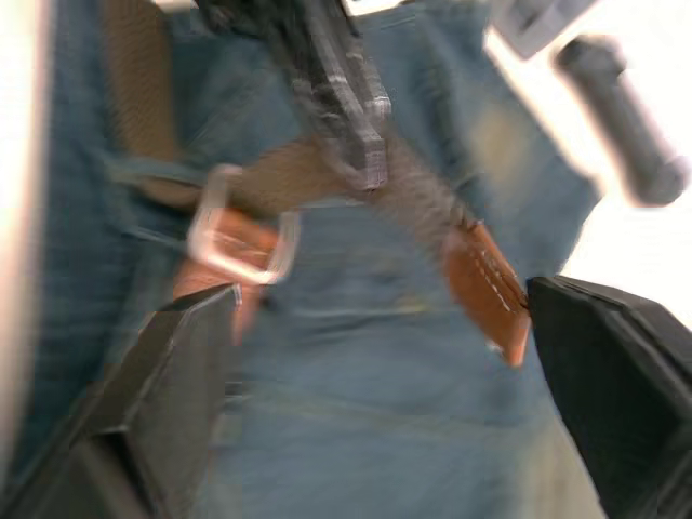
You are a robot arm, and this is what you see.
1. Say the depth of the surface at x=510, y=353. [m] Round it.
0.11
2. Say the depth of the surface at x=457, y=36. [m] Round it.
0.39
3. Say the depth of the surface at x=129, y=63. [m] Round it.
0.23
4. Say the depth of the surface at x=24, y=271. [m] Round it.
0.20
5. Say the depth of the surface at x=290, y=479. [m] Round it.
0.21
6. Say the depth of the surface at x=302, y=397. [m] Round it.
0.22
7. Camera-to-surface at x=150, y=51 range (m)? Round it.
0.23
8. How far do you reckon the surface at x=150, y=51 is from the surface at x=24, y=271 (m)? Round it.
0.13
